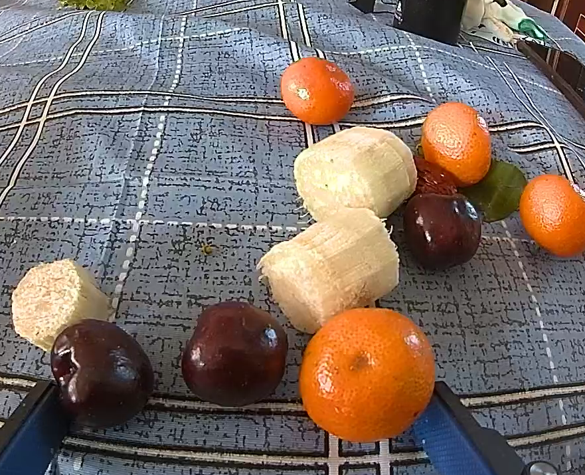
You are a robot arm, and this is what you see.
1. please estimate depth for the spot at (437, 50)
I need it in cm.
24.5 cm
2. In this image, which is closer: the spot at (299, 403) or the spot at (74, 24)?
The spot at (299, 403)
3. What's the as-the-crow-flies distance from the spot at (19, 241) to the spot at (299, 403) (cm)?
12.2 cm
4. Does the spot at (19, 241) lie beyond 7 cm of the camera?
Yes
